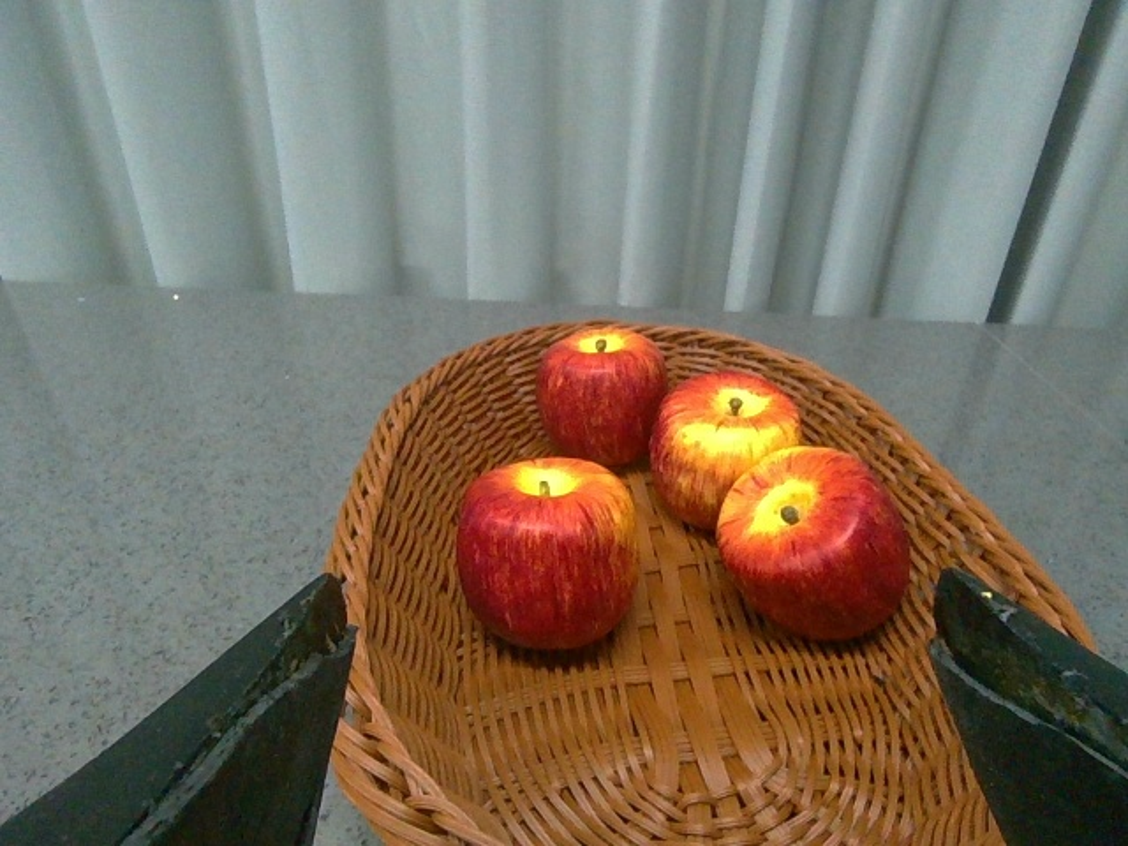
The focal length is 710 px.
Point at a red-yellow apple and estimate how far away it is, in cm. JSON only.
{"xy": [727, 418], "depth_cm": 31.2}
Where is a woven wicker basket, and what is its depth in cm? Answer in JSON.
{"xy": [702, 727], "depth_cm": 24.5}
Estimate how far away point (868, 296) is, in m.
0.65
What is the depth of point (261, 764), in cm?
7.5
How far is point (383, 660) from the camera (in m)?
0.21
